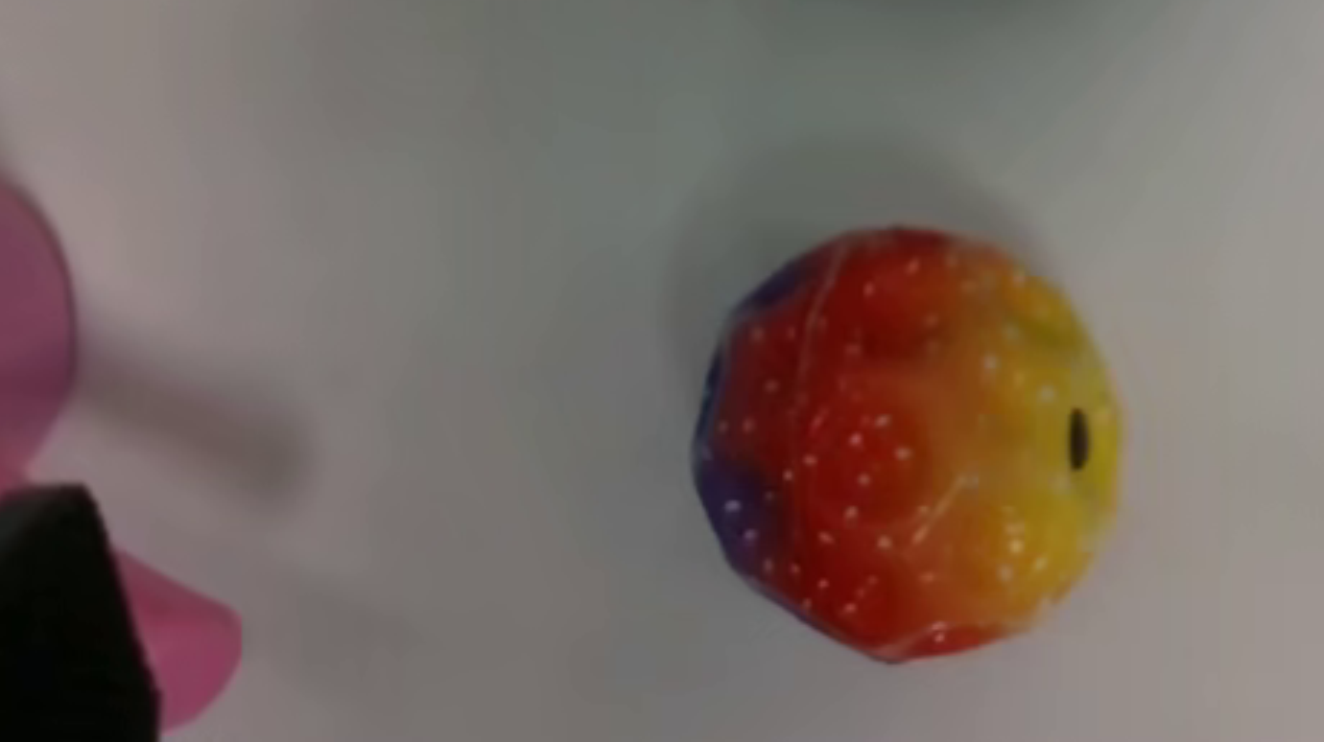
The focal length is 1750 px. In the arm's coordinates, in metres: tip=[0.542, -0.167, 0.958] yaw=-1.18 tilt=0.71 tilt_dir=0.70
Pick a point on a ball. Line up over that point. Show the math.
Ball: pixel (910, 438)
Going straight down, the gripper lands at: (1038, 605)
Error right in the image: about -0.016 m
Error up in the image: about 0.023 m
Image right, in the arm's axes = (cos(yaw), sin(yaw)) = (cos(-1.18), sin(-1.18)) = (0.381, -0.925)
Image up, in the arm's axes = (-sin(yaw), cos(yaw)) = (0.925, 0.381)
Move = error right * image right + error up * image up = -0.016 * (0.381, -0.925) + 0.023 * (0.925, 0.381) = (0.015, 0.024) m
Target = tip + move = (0.542, -0.167) + (0.015, 0.024) = (0.557, -0.143) m
Length of the move = sqrt(0.015^2 + 0.024^2) = 0.028 m
Lined up before moving (within 0.02 m)? 0.028 >= 0.02, so no
